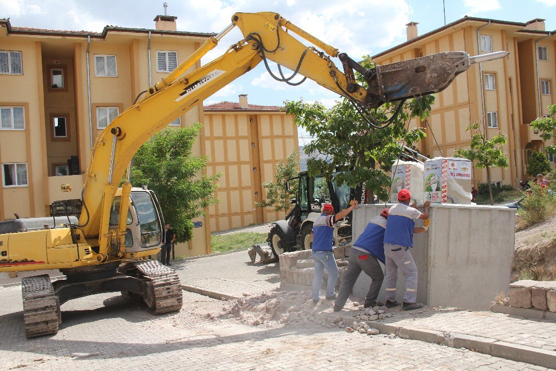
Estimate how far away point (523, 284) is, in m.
6.551
